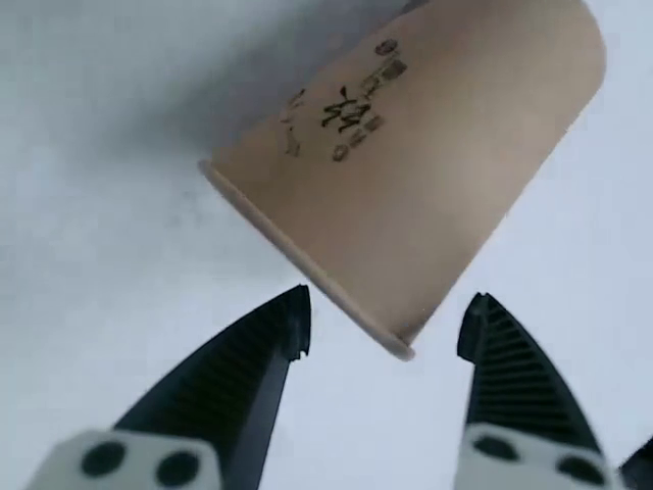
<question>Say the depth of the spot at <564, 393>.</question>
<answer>From the lens, the spot at <564, 393> is about 9.0 cm away.</answer>
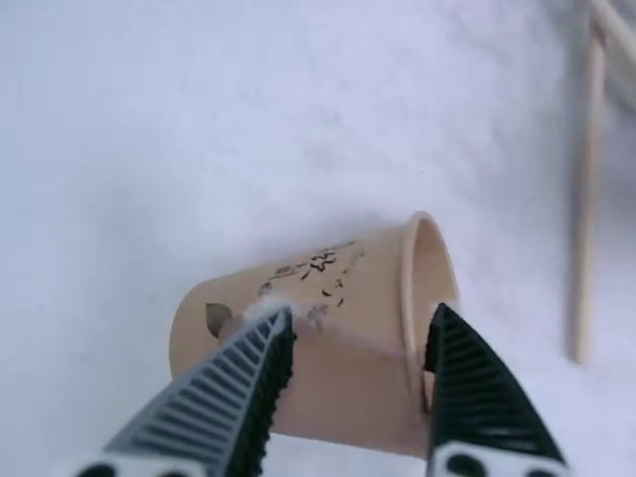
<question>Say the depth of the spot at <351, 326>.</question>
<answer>From the lens, the spot at <351, 326> is about 12.4 cm away.</answer>
